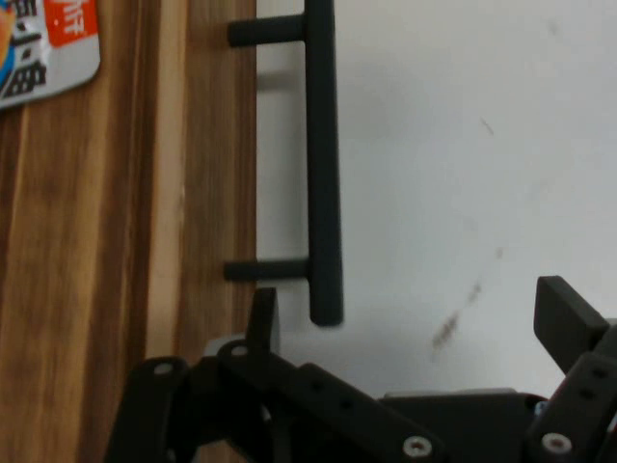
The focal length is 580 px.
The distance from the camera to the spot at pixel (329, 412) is 10.5 cm.
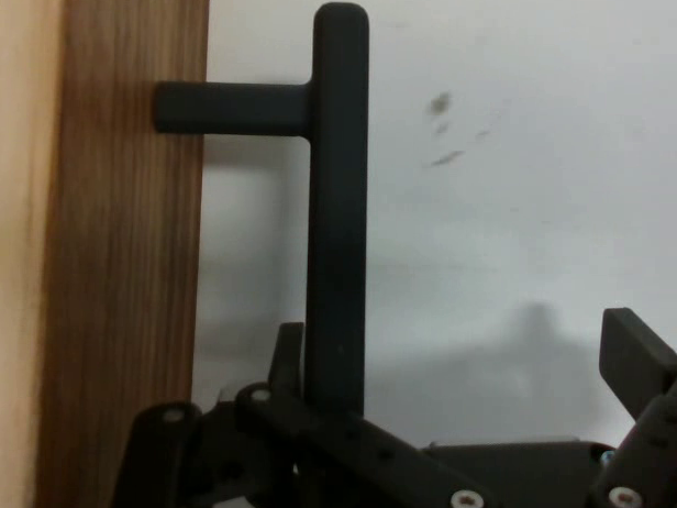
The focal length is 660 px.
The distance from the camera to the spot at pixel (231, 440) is 13.0 cm.
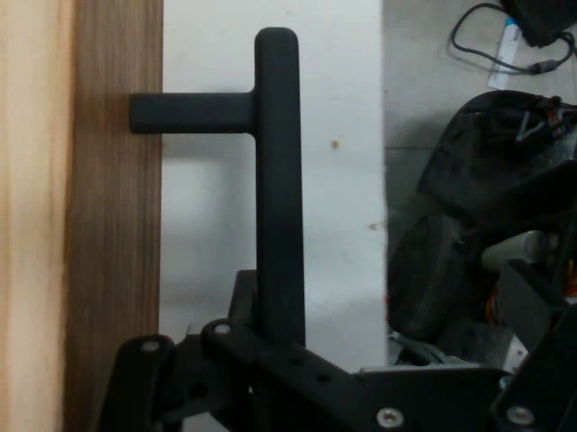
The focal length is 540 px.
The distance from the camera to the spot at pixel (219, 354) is 12.8 cm.
